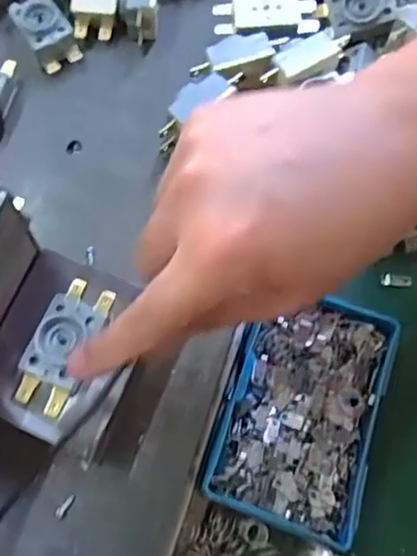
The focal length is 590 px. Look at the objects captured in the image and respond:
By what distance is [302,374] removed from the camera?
12.47 inches

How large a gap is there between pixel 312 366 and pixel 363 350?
2.7cm

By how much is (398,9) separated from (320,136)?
20.5cm

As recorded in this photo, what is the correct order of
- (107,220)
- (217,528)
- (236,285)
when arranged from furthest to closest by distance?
(107,220)
(217,528)
(236,285)

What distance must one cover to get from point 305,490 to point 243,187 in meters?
0.174

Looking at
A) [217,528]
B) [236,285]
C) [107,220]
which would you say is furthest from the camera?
[107,220]

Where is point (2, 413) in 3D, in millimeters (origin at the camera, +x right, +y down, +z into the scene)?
(-91, 59, 256)

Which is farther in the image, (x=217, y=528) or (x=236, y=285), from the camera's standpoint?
(x=217, y=528)

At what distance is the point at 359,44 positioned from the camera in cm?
35.2

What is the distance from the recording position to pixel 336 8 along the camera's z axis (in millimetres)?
351

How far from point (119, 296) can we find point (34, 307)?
0.041m

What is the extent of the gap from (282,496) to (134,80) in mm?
243

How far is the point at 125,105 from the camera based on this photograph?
1.133 feet

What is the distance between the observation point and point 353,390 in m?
0.313

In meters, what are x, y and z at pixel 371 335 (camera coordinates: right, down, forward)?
(0.083, 0.029, 0.318)

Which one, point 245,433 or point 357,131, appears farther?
point 245,433

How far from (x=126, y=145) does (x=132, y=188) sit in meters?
0.029

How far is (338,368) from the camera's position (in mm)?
316

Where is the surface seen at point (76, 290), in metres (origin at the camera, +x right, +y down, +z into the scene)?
(-0.063, 0.006, 0.278)

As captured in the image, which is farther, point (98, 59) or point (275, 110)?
point (98, 59)

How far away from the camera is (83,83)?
0.348 m

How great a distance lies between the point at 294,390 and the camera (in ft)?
1.032

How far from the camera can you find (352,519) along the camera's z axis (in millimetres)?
286
